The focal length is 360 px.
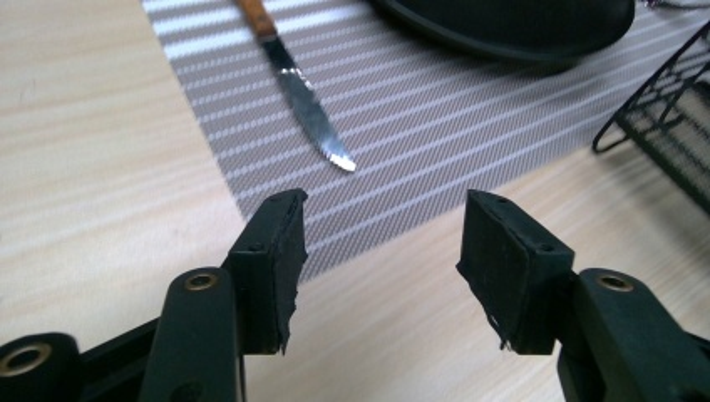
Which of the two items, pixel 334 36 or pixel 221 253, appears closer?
pixel 221 253

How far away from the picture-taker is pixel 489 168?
0.653 feet

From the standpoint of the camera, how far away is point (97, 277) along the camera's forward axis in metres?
0.146

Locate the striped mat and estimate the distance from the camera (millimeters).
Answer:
[436, 118], 212 millimeters

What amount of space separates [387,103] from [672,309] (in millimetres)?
176

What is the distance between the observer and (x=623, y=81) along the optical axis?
0.829 feet

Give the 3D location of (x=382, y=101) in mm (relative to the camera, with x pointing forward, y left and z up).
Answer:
(213, -16, 58)

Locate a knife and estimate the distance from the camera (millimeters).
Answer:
[302, 101], 203 millimeters

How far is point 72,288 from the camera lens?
143 millimetres

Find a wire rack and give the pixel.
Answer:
(668, 126)

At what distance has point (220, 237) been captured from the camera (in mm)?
160

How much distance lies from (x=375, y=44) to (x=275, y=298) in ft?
0.670

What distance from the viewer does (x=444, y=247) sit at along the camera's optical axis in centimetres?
17.3

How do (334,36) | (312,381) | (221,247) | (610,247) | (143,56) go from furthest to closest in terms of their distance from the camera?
1. (334,36)
2. (143,56)
3. (610,247)
4. (221,247)
5. (312,381)

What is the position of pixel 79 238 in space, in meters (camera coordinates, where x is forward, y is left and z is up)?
(0.152, 0.116, -0.016)

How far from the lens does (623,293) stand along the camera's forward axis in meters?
0.064

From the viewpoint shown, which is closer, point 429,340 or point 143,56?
point 429,340

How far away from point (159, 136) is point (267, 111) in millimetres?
55

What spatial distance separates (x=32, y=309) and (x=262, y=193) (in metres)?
0.097

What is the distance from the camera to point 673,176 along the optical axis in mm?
186

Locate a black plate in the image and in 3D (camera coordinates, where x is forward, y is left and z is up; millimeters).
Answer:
(503, 25), at (254, -104, 123)
